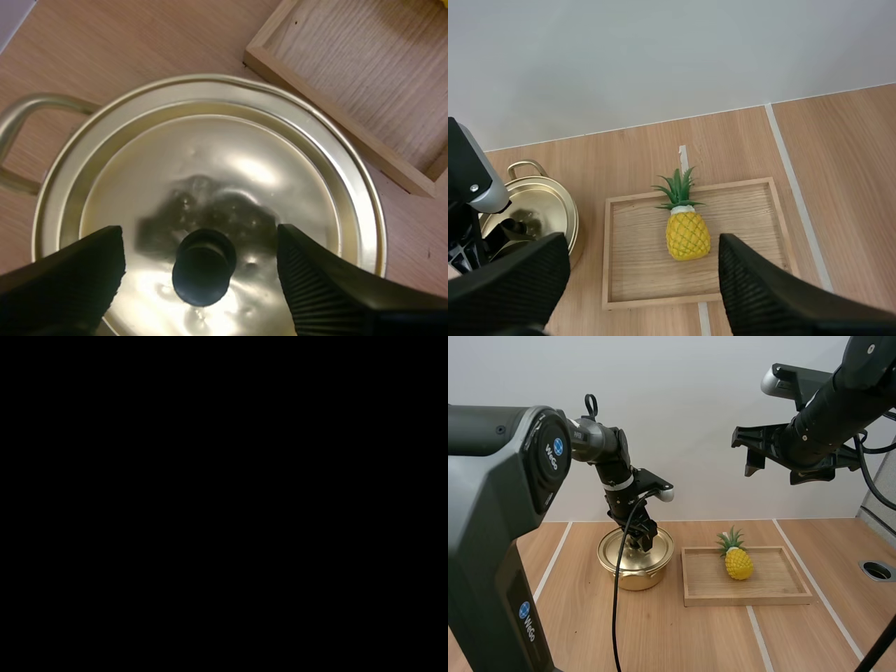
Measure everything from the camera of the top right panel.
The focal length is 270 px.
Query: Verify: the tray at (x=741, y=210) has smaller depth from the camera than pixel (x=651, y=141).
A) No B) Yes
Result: B
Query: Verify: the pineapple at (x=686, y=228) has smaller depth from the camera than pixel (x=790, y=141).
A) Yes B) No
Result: A
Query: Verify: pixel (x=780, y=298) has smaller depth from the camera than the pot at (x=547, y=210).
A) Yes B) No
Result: A
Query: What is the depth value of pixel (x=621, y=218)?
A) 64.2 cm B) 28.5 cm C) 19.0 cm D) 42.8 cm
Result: D
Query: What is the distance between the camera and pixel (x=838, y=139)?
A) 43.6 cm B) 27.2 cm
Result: A
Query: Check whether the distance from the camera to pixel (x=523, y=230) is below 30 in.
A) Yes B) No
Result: A
